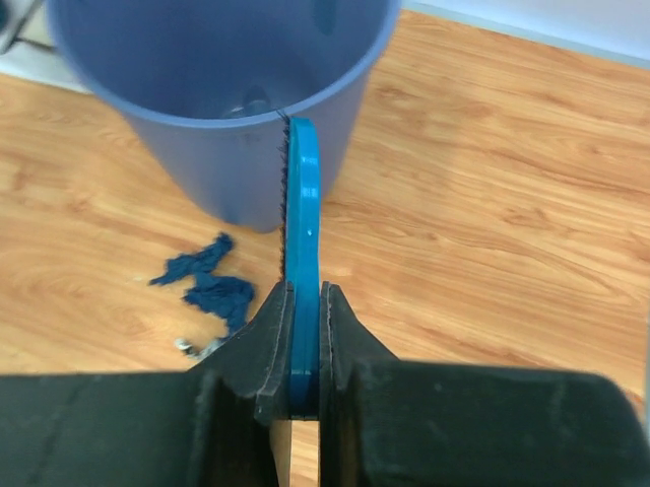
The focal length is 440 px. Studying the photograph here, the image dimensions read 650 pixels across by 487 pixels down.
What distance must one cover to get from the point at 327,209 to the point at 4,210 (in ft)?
1.315

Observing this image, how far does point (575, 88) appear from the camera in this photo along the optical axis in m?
0.608

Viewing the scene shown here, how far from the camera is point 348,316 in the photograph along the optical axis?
0.110 meters

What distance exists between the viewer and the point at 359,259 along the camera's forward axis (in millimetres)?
520

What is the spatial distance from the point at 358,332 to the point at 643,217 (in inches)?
23.57

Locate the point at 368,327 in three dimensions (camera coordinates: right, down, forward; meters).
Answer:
(0.048, 0.095, 0.497)

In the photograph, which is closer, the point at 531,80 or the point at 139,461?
the point at 139,461

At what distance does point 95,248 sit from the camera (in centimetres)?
50.9

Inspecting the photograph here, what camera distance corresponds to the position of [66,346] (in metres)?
0.473

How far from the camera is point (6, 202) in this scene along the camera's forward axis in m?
0.520

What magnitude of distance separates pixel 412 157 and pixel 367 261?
0.499 ft

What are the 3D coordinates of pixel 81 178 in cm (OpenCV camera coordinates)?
(-30.9, -8.3, 53.5)

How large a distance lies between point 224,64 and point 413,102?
0.833ft

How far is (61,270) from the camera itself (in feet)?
1.636

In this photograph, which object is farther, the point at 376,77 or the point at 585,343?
the point at 376,77

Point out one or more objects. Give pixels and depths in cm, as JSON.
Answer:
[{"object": "brush", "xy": [302, 203], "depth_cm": 13.6}, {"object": "blue scraps", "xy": [208, 279], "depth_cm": 49.0}]

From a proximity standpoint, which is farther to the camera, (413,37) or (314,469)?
(413,37)

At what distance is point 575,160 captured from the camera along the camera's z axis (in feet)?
1.881
